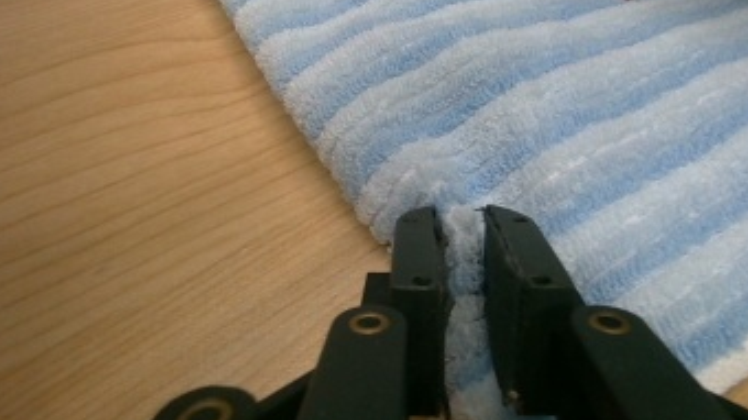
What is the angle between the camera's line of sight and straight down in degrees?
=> 31°
